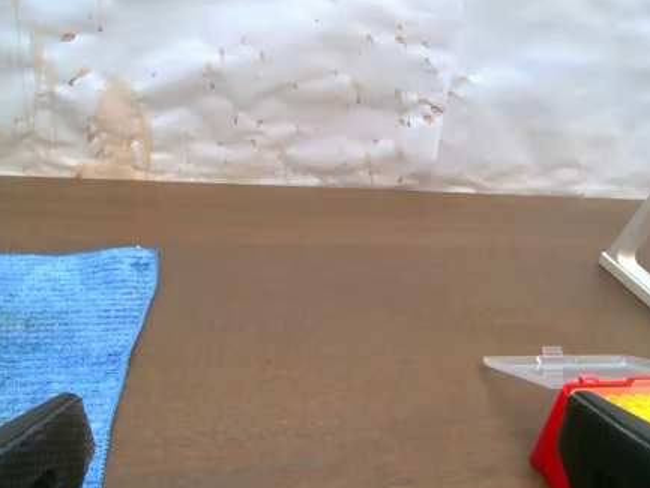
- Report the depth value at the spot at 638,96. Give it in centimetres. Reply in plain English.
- Approximately 64.8 centimetres.
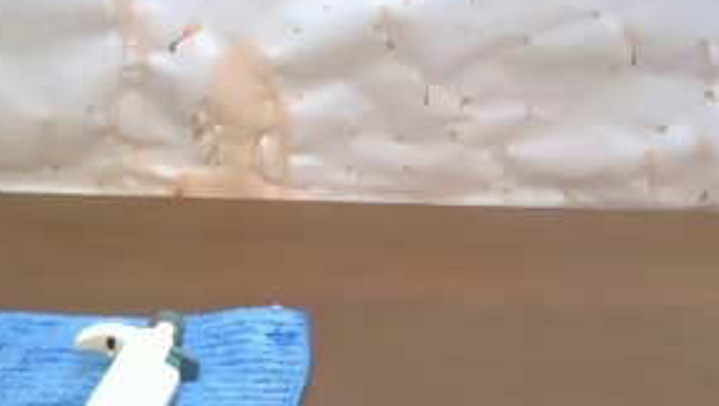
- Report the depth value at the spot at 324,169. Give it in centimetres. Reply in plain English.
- Approximately 61.9 centimetres.
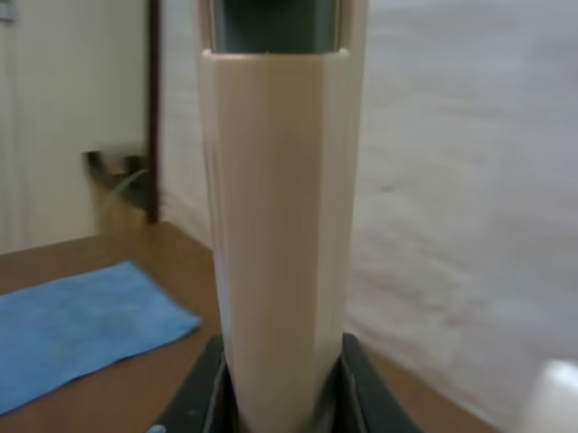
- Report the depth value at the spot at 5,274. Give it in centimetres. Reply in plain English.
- Approximately 78.7 centimetres.
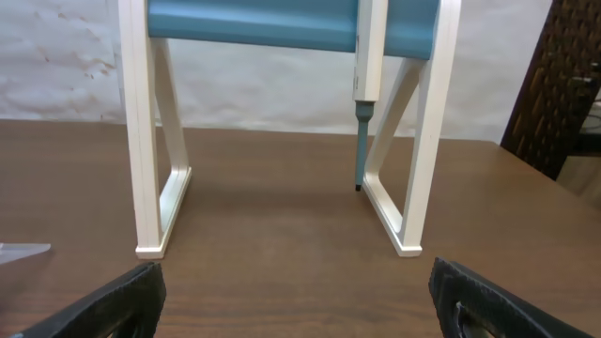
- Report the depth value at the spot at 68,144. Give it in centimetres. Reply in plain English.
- Approximately 50.4 centimetres.
